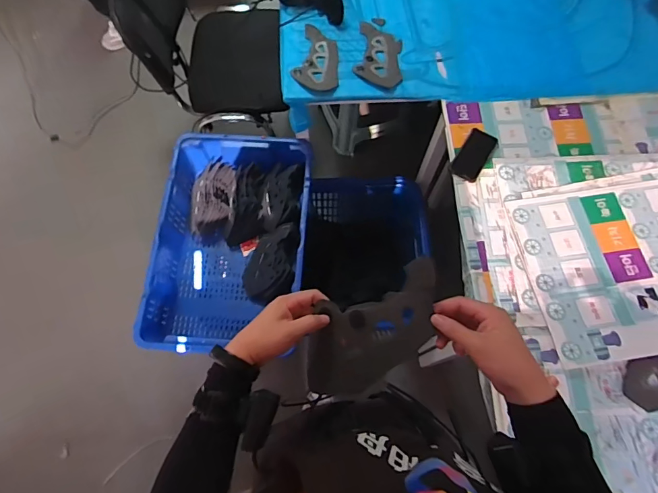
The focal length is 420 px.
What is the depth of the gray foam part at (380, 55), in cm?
115.2
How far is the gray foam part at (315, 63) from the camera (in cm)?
113.7
